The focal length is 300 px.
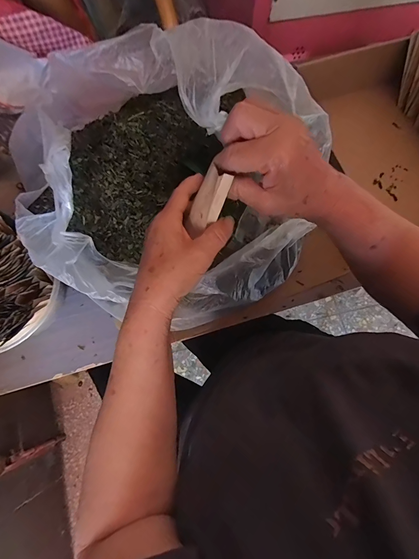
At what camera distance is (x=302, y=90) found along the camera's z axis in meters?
0.322

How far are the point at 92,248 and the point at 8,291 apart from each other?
0.350ft

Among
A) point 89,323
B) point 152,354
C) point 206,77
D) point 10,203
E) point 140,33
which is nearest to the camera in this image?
point 152,354

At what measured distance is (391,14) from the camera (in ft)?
1.819

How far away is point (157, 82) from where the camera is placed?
36.1 cm

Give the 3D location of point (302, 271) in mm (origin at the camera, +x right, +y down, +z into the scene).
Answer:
(140, -12, 446)

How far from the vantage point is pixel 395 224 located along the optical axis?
27.6 centimetres

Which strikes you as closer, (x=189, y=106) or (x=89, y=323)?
(x=189, y=106)

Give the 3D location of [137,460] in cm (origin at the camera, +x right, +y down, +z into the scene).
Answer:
(-5.6, 14.0, 23.0)

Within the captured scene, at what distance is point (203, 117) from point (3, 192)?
379 millimetres

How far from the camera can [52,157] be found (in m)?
0.277

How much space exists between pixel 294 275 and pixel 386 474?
0.318 meters

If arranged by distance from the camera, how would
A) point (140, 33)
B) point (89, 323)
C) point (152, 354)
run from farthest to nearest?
point (89, 323)
point (140, 33)
point (152, 354)

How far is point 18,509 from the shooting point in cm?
62.0

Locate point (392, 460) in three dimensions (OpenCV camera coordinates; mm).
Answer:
(97, 96, 157)

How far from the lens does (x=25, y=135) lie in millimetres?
343

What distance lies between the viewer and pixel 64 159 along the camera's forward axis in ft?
0.899

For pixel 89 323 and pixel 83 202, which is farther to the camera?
pixel 89 323

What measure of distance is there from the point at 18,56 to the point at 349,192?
538 millimetres

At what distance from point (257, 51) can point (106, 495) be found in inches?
15.65

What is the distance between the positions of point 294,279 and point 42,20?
0.530 m

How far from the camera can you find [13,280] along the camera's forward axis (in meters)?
0.332

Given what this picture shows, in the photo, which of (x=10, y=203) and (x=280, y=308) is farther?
(x=10, y=203)
